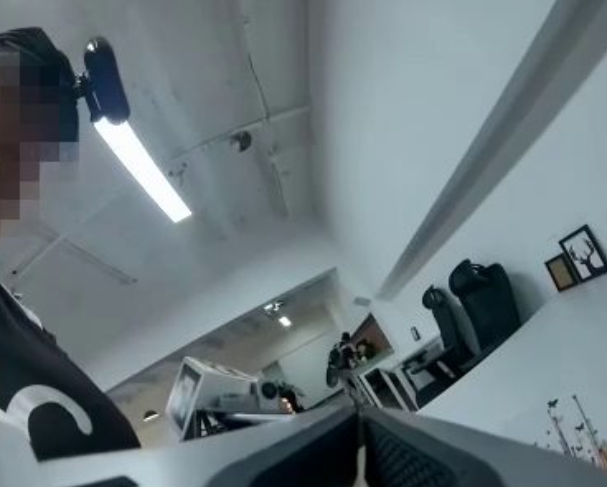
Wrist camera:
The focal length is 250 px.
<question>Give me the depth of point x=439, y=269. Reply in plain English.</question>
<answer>Close to 162 centimetres.</answer>
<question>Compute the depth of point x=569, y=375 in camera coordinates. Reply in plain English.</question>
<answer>It's 26 centimetres away.</answer>
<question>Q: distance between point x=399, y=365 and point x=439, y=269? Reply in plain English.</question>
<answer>It's about 89 centimetres.</answer>
